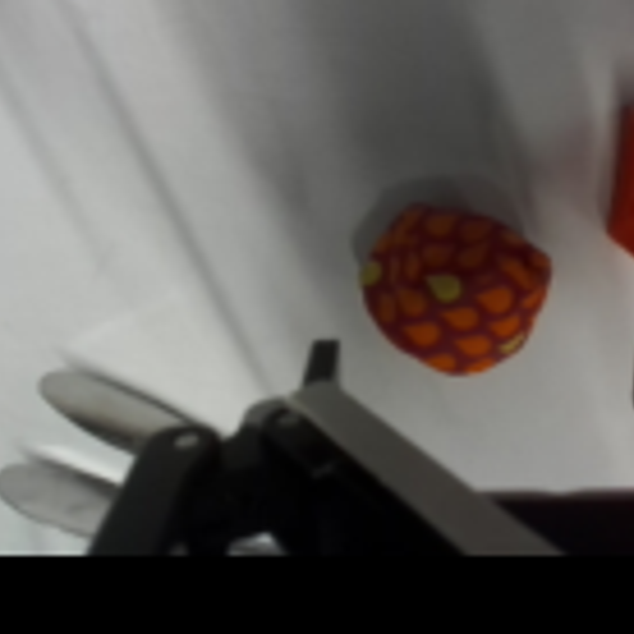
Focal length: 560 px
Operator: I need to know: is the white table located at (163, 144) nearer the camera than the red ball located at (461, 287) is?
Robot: no
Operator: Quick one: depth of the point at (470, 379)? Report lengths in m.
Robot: Estimated at 0.260 metres.
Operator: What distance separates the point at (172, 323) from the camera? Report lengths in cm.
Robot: The point at (172, 323) sits about 26.3 centimetres away.
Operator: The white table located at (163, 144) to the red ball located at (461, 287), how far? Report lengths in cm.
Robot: It comes to 13.4 centimetres.
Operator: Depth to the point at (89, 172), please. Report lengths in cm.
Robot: I'd estimate 23.8 centimetres.
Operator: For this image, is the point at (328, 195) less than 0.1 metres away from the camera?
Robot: no
